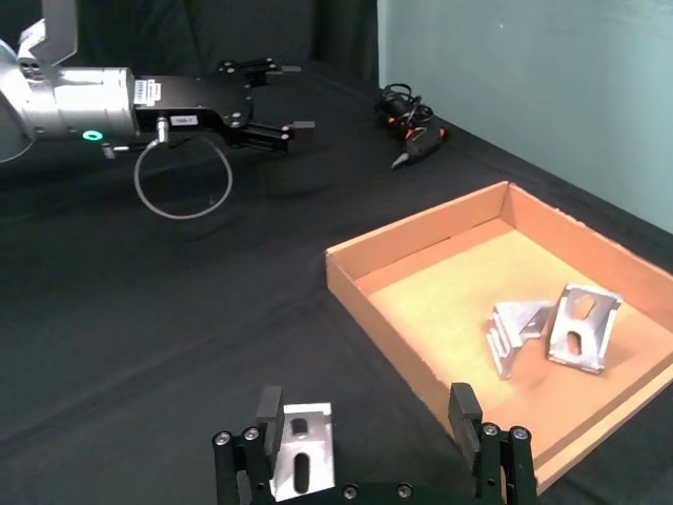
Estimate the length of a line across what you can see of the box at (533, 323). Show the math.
Real span ≈ 20.8 cm
Edges: (435, 207), (619, 425)
Span in the image = sqrt((619 - 435)^2 + (425 - 207)^2) = 285 px
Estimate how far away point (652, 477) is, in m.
0.231
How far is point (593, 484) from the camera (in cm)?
22.8
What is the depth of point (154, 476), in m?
0.232
